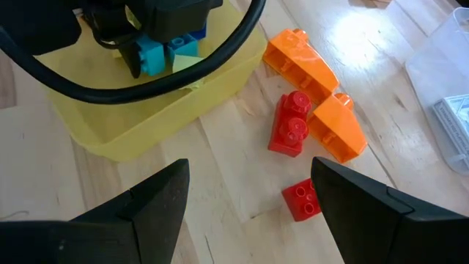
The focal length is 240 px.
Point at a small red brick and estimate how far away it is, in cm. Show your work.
Location: (302, 199)
Edges: (295, 184), (310, 218)
Apparent size = sqrt((310 - 295)^2 + (218 - 184)^2) = 37 px
True size ≈ 3.2 cm
Distance = focal length * true size / apparent size = 240 * 3.2 / 37 = 20.8 cm
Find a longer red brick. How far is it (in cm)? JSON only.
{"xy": [291, 125], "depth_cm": 22.9}
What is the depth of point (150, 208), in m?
0.067
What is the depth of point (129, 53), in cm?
23.5
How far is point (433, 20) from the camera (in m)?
0.404
